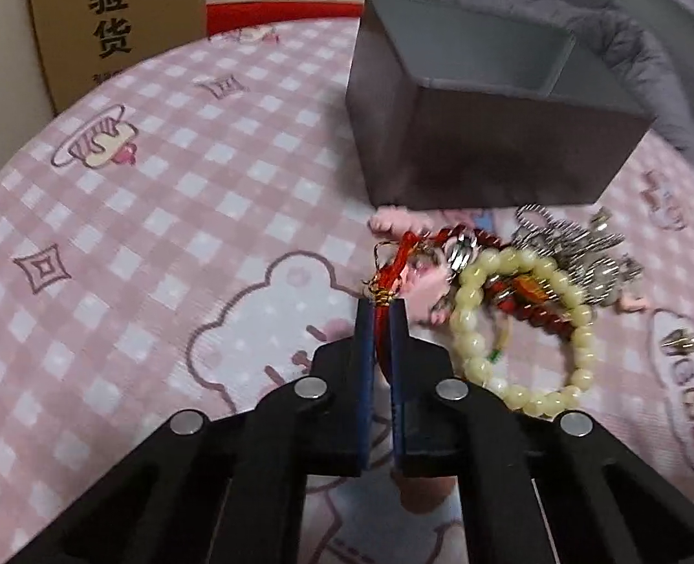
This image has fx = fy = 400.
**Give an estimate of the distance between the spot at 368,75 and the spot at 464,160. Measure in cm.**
about 5.9 cm

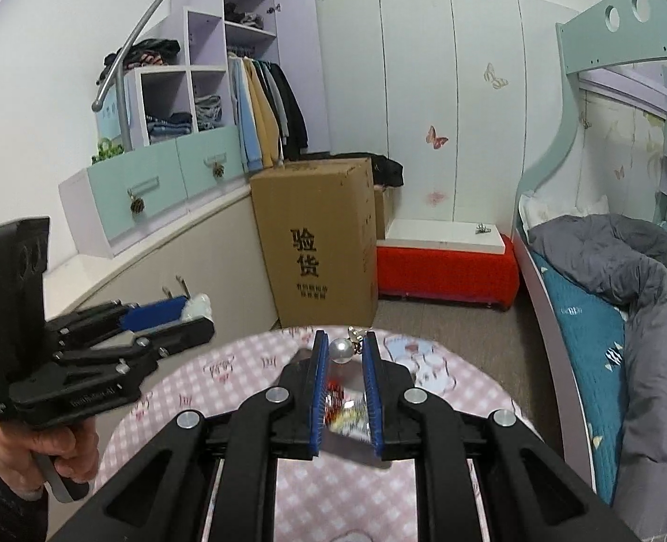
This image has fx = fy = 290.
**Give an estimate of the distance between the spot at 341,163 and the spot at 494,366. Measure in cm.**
about 110.7 cm

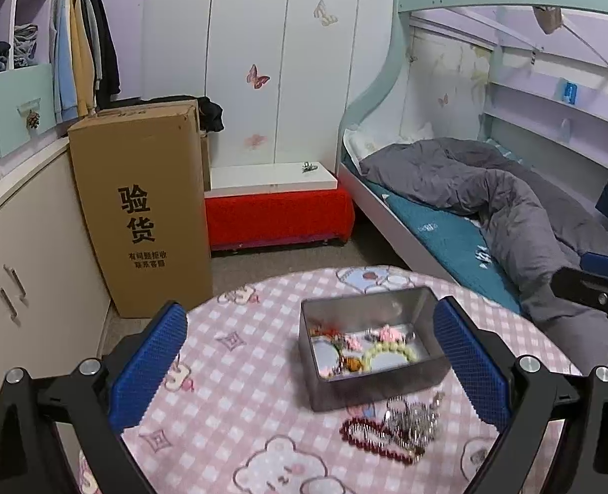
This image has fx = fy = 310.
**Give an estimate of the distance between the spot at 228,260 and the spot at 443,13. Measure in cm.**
about 191.8 cm

